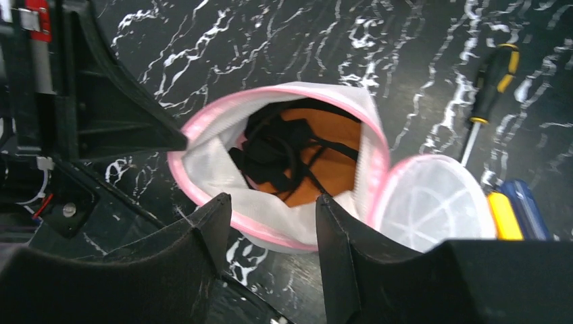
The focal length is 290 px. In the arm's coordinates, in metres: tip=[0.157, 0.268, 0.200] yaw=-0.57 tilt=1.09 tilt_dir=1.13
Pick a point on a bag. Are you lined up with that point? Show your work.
Bag: at (277, 225)
Where the gripper would land, going straight down: (306, 210)
Error right in the image ~ -0.024 m
Error up in the image ~ -0.013 m
Image right, in the arm's axes = (cos(yaw), sin(yaw)) = (cos(-0.57), sin(-0.57)) = (0.842, -0.540)
Image up, in the arm's axes = (-sin(yaw), cos(yaw)) = (0.540, 0.842)
Move = error right * image right + error up * image up = -0.024 * (0.842, -0.540) + (-0.013) * (0.540, 0.842) = (-0.027, 0.002) m
New position = tip + move = (0.157, 0.268) + (-0.027, 0.002) = (0.130, 0.270) m
Distance to move = sqrt((-0.027)**2 + 0.002**2) = 0.027 m
Lined up (within 0.02 m)? 0.027 >= 0.02, so no
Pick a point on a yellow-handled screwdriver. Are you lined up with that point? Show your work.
Yellow-handled screwdriver: at (498, 69)
Where the gripper would land, going straight down: (306, 210)
Error right in the image ~ 0.193 m
Error up in the image ~ 0.142 m
Image right, in the arm's axes = (cos(yaw), sin(yaw)) = (cos(-0.57), sin(-0.57)) = (0.842, -0.540)
Image up, in the arm's axes = (-sin(yaw), cos(yaw)) = (0.540, 0.842)
Move = error right * image right + error up * image up = 0.193 * (0.842, -0.540) + 0.142 * (0.540, 0.842) = (0.239, 0.015) m
New position = tip + move = (0.157, 0.268) + (0.239, 0.015) = (0.396, 0.283) m
Distance to move = sqrt(0.239**2 + 0.015**2) = 0.239 m
Lined up (within 0.02 m)? 0.239 >= 0.02, so no
